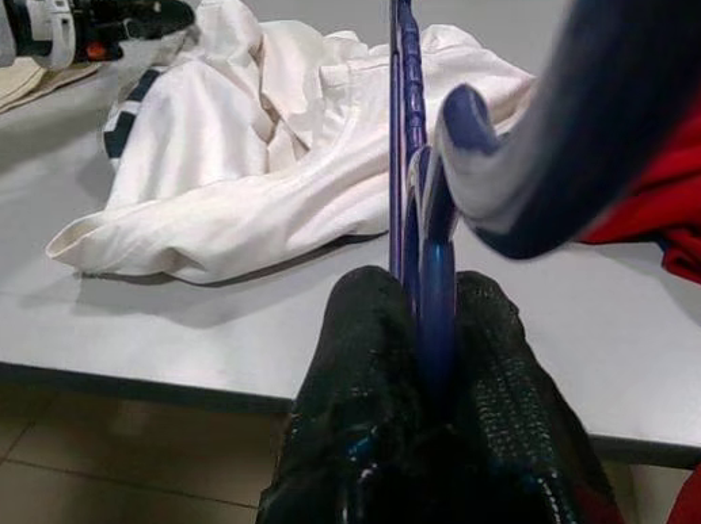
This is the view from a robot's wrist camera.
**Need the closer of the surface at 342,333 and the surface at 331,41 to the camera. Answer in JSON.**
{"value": "surface at 342,333"}

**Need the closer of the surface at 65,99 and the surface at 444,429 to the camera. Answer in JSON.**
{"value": "surface at 444,429"}

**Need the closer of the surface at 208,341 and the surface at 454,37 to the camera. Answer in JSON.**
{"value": "surface at 208,341"}

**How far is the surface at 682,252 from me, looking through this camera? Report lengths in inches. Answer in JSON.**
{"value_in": 10.7}

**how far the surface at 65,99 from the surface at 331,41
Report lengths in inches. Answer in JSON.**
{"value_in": 9.1}

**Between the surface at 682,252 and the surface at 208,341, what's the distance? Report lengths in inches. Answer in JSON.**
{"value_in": 9.4}

